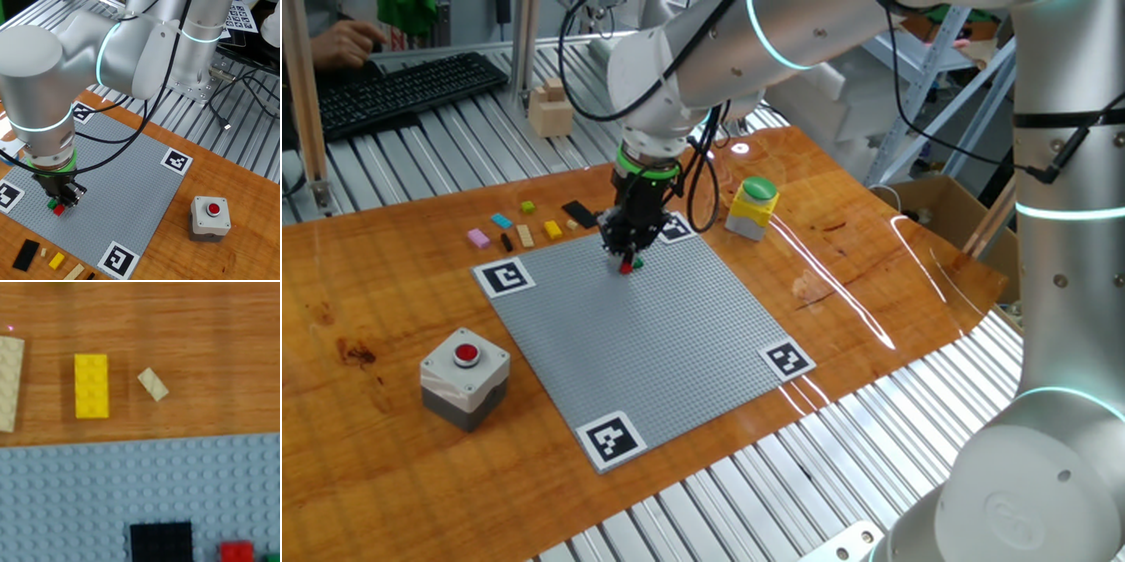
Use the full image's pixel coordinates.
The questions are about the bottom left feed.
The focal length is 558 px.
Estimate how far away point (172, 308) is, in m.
0.287
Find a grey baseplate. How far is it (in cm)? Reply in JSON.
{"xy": [138, 490], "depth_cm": 29.2}
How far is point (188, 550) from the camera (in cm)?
28.5
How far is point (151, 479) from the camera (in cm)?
29.2
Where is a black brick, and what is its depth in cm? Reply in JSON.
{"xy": [163, 556], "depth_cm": 28.6}
